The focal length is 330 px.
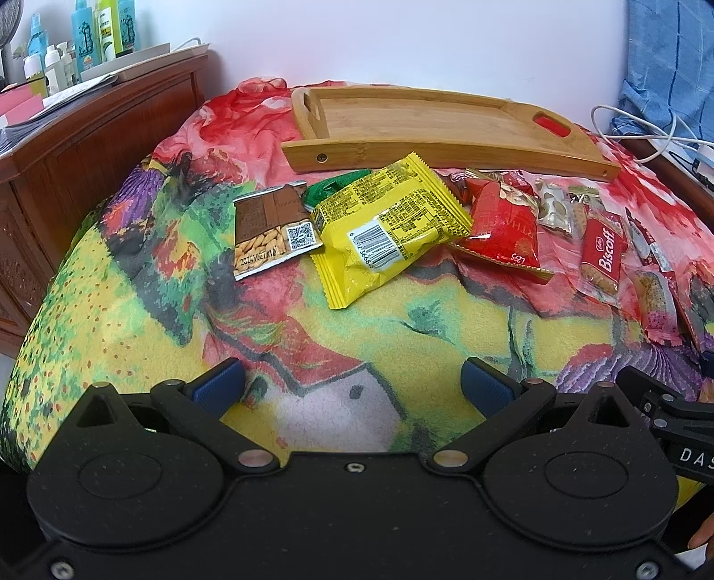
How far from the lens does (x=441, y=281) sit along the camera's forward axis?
18.0cm

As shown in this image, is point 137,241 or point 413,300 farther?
point 137,241

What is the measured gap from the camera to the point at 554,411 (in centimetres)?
8.0

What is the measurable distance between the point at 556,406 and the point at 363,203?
14.4 cm

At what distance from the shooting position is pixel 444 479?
0.05 meters

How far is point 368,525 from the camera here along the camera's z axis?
4.3 cm

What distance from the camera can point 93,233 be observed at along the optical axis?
0.782 feet

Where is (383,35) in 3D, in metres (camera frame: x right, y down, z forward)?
(0.058, -0.494, 0.534)

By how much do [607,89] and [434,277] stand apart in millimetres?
821

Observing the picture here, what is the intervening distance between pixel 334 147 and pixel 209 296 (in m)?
0.15

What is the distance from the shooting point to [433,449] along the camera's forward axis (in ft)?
0.42

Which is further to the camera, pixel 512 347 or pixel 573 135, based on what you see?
pixel 573 135

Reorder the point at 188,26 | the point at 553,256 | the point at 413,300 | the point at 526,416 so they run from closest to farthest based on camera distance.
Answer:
the point at 526,416
the point at 413,300
the point at 553,256
the point at 188,26

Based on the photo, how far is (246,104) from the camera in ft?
1.64

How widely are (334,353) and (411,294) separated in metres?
0.05

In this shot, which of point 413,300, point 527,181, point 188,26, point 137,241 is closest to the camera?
point 413,300

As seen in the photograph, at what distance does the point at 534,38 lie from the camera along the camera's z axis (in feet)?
1.62

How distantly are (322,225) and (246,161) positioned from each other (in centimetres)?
13.3

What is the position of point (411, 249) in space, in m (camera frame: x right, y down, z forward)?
(0.028, -0.016, 0.165)

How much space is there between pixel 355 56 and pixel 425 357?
648 mm

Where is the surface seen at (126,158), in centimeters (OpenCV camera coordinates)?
(-30.3, -16.4, 34.3)

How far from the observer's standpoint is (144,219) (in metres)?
0.24

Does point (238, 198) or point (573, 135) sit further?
point (573, 135)
